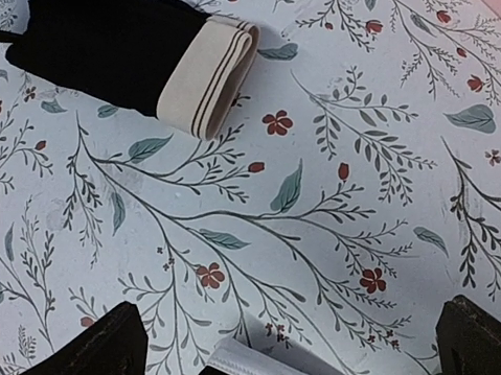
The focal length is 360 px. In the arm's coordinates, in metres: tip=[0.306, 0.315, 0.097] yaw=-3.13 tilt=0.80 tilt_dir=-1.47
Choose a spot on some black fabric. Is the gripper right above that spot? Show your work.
Black fabric: at (108, 44)
Going straight down, the gripper lands at: (307, 298)
Error right in the image ≈ -0.137 m
Error up in the image ≈ 0.167 m
Image right, in the arm's axes = (cos(yaw), sin(yaw)) = (cos(-3.13), sin(-3.13)) = (-1.000, -0.012)
Image up, in the arm's axes = (-sin(yaw), cos(yaw)) = (0.012, -1.000)
Move = error right × image right + error up × image up = -0.137 × (-1.000, -0.012) + 0.167 × (0.012, -1.000) = (0.139, -0.165) m
New position = tip + move = (0.306, 0.315) + (0.139, -0.165) = (0.445, 0.150) m
Distance to move = √(0.139² + (-0.165)²) = 0.216 m
Lined up (within 0.02 m)? 0.216 ≥ 0.02, so no
